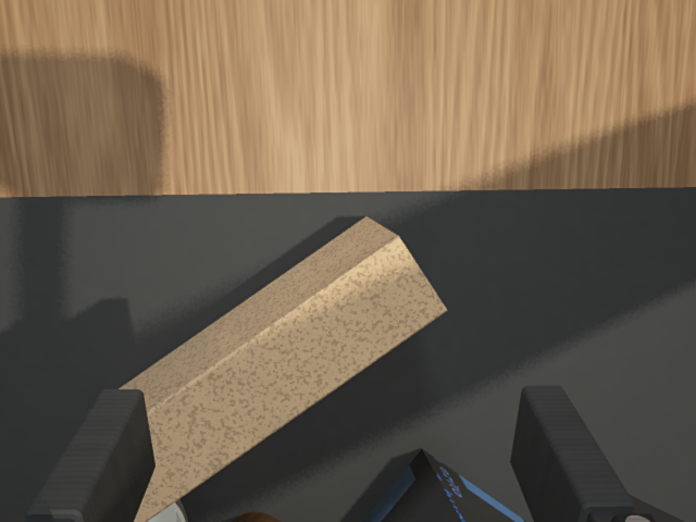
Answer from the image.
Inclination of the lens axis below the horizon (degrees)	76
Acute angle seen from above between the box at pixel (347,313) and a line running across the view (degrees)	34
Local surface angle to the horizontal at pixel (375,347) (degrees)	0
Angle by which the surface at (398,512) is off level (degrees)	90
